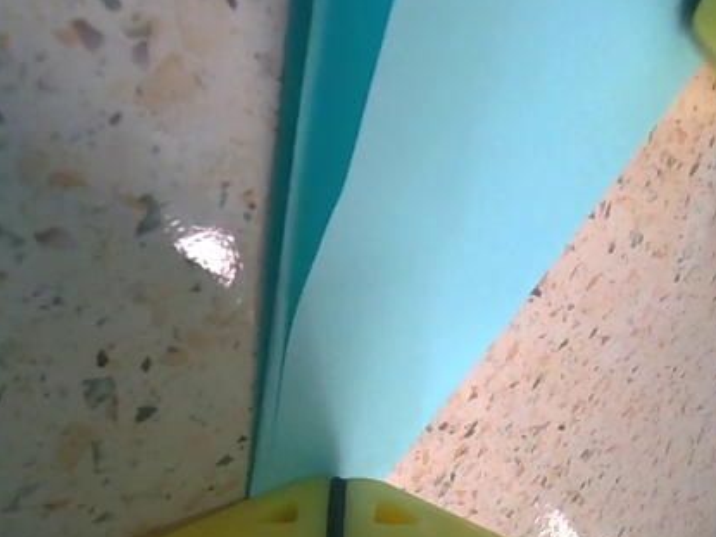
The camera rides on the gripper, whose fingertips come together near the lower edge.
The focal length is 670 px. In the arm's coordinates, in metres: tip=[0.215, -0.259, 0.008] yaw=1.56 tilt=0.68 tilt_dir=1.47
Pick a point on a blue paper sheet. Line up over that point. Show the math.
Blue paper sheet: at (501, 49)
Where the gripper would land: (324, 504)
Gap right in the picture ≈ 0.025 m
Gap up in the picture ≈ 0.059 m
Picture right, in the arm's axes = (cos(yaw), sin(yaw)) = (cos(1.56), sin(1.56)) = (0.011, 1.000)
Picture up, in the arm's axes = (-sin(yaw), cos(yaw)) = (-1.000, 0.011)
Move = gap right × picture right + gap up × picture up = 0.025 × (0.011, 1.000) + 0.059 × (-1.000, 0.011) = (-0.059, 0.026) m
New position = tip + move = (0.215, -0.259) + (-0.059, 0.026) = (0.156, -0.233) m
Length of the move = √((-0.059)² + 0.026²) = 0.064 m
Already lined up (within 0.02 m)? 0.064 ≥ 0.02, so no
